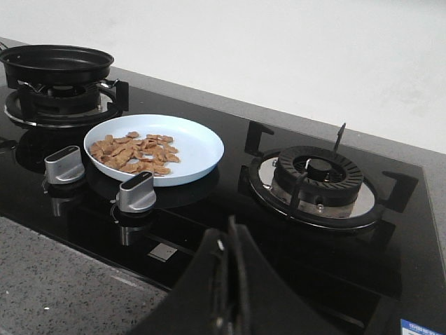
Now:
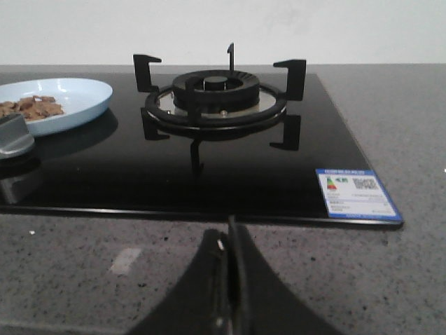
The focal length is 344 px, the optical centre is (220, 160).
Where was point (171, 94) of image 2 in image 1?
[273, 159]
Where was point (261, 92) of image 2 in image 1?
[362, 185]
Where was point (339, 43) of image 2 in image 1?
out of view
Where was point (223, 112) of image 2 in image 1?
[320, 206]
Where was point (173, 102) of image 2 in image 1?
[274, 173]
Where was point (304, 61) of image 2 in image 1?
[415, 180]
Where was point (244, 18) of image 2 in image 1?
[362, 87]
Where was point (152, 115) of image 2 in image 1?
[253, 187]
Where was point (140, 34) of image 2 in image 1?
[255, 77]
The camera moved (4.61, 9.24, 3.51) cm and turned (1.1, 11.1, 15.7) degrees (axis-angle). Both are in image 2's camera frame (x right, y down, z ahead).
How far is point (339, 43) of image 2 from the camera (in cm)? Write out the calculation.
Same point in image 1: out of view, so can't triangulate
Estimated depth: about 65.5 cm
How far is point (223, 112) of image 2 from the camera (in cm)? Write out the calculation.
Same point in image 1: (320, 206)
Lens distortion: small
Without the rotation = (320, 206) rotated by (-1.1, -11.1, -15.7) degrees = (261, 192)
Parallax in y = 192 - 112 = 80 px
Pixels from centre = 192 - 160 = 32 px
Depth = (focal length * move down - pixels from centre * move ahead) / parallax = (344 * 9.24 - 32 * 3.51) / 80 = (3178.56 - 112.32) / 80 = 3066.24 / 80 = 38.3 cm
